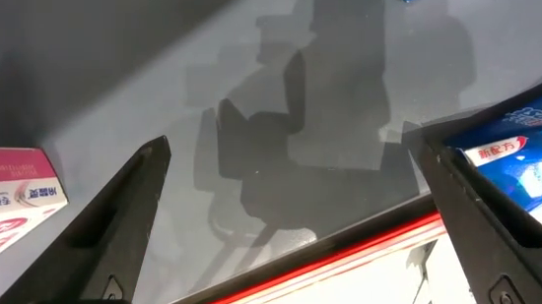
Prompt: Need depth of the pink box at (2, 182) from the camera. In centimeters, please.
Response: Roughly 18.2 centimeters from the viewpoint.

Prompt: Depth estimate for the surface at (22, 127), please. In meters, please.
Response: Around 0.225 meters.

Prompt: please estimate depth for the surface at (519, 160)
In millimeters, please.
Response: It's 122 millimeters away.

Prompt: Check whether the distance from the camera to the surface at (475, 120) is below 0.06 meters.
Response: No.

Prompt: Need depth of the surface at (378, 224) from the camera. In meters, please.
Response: The camera is 0.155 meters from the surface at (378, 224).

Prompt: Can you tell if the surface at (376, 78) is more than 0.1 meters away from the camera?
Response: Yes.

